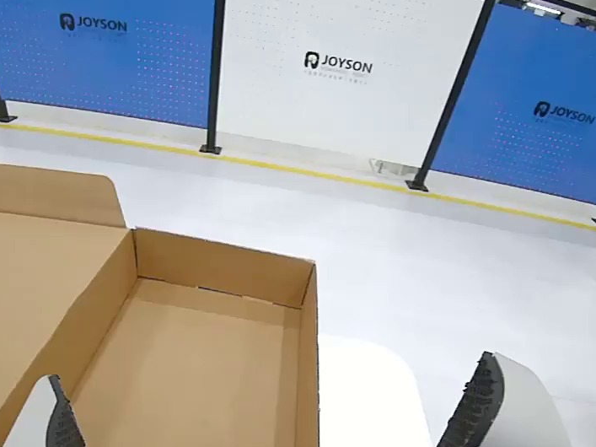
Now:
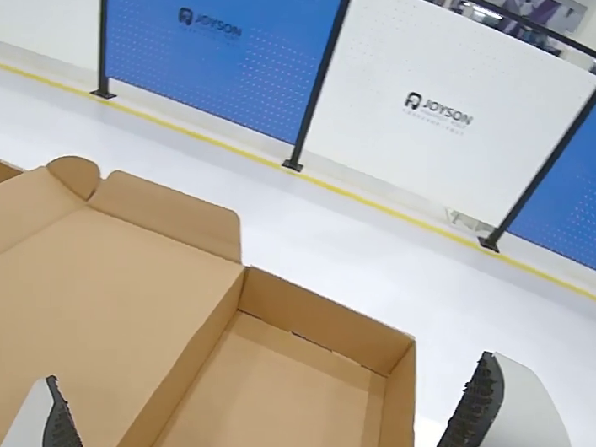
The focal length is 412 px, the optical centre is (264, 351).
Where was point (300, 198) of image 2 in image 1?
[225, 179]
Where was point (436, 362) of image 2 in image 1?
[383, 305]
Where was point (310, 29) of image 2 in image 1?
[196, 9]
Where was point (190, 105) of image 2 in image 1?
[94, 112]
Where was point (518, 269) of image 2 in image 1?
[449, 203]
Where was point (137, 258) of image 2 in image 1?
[12, 243]
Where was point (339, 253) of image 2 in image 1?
[275, 226]
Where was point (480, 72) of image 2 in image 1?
[372, 18]
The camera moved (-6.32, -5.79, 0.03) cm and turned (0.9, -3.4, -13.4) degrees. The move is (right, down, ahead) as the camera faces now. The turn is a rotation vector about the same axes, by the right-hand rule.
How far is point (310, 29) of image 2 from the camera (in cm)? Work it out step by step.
Same point in image 1: (196, 9)
Lens distortion: too large to triangulate
Depth ≈ 223.3 cm
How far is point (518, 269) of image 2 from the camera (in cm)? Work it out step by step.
Same point in image 1: (449, 203)
Lens distortion: too large to triangulate
Depth ≈ 249.0 cm
